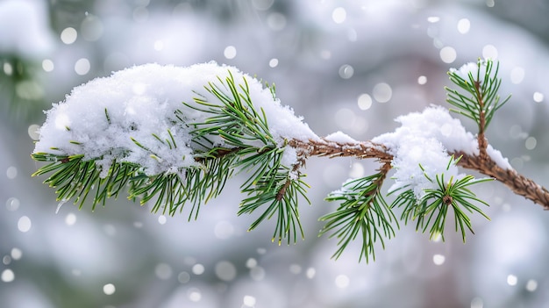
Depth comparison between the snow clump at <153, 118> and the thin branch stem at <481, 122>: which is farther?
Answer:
The thin branch stem
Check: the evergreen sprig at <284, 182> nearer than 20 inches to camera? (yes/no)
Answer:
Yes
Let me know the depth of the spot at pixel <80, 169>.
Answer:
About 14.6 inches
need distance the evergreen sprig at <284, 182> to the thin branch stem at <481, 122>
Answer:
About 5.1 inches
